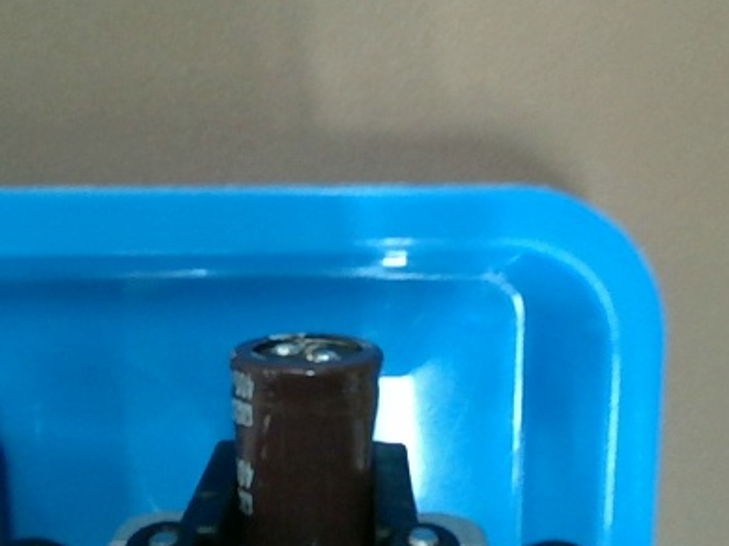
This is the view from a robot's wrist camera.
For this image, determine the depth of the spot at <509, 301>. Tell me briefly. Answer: Somewhere near 19.3cm.
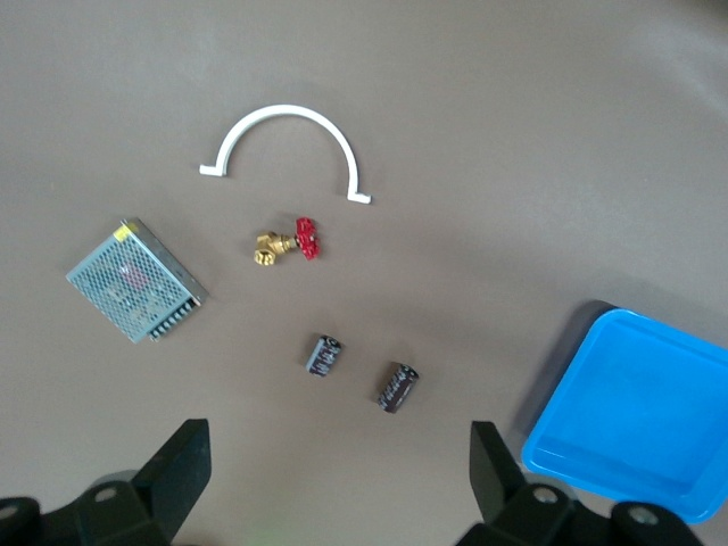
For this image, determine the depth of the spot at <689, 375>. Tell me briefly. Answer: Somewhere near 62.6cm.
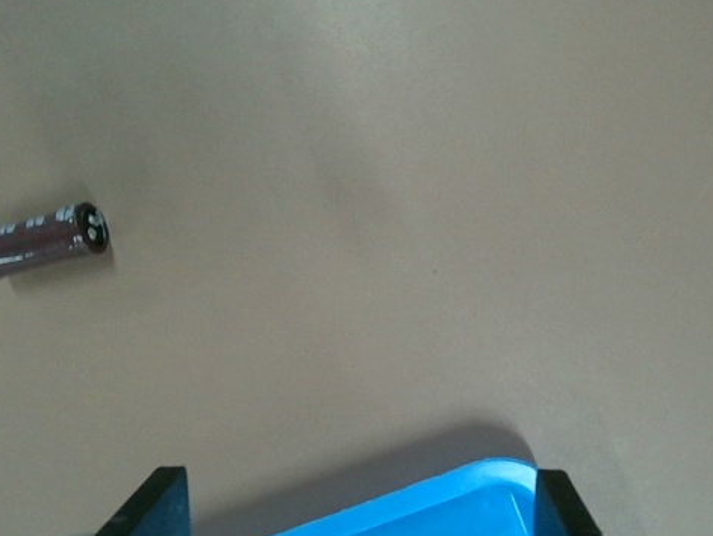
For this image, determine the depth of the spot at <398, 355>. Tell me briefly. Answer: Somewhere near 33.7cm.
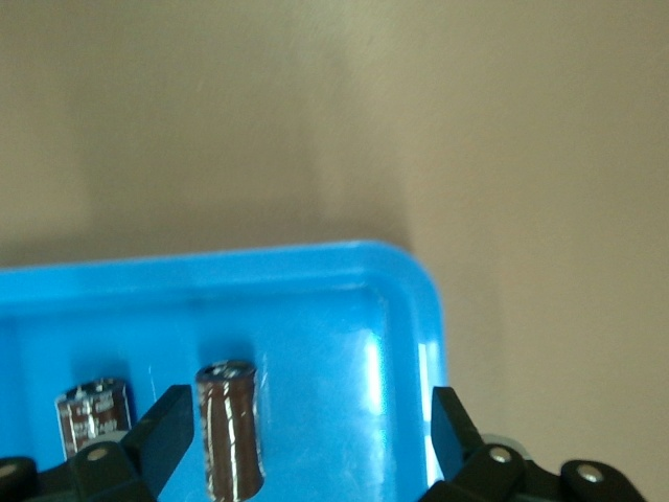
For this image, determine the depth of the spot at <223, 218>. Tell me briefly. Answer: Somewhere near 21.0cm.
